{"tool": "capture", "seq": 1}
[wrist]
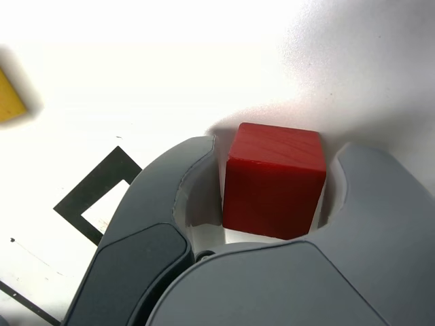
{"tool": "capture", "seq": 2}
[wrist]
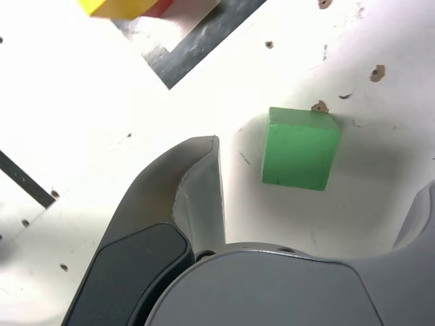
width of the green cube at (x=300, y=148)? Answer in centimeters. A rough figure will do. 4 centimeters.
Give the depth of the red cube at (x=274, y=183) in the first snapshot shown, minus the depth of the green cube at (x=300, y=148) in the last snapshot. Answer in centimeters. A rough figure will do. -4 centimeters.
